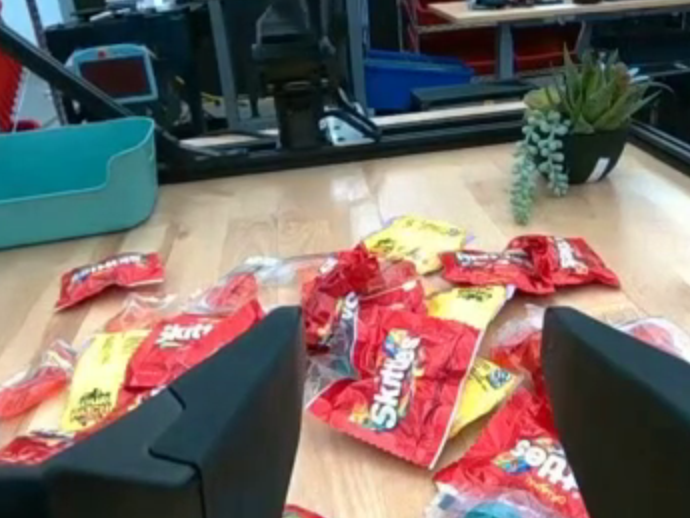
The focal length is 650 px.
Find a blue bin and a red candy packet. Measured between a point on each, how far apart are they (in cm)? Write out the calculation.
Blue bin: pixel (17, 209), depth: about 58.1 cm
Red candy packet: pixel (129, 271), depth: about 50.9 cm
Offset across the image: about 13.7 cm
Depth offset = 58.1 - 50.9 = 7.2 cm
Total distance = sqrt(offset across the image^2 + depth offset^2) = sqrt(13.7^2 + 7.2^2) = 15.5 cm
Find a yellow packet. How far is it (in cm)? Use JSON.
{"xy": [107, 355], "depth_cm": 38.9}
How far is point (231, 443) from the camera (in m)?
0.066
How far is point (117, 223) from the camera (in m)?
0.613
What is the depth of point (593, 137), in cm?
58.6
